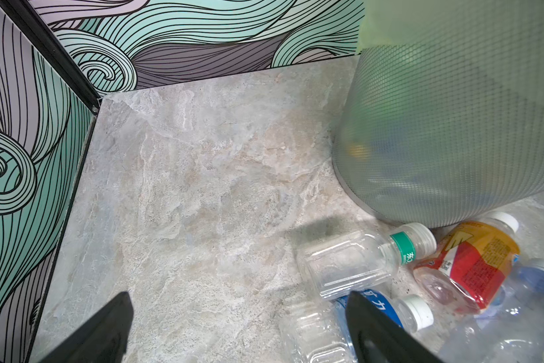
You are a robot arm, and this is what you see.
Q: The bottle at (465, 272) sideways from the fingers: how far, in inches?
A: right by 9.5 inches
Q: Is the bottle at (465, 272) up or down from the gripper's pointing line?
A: down
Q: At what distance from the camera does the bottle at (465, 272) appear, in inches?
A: 9.3 inches
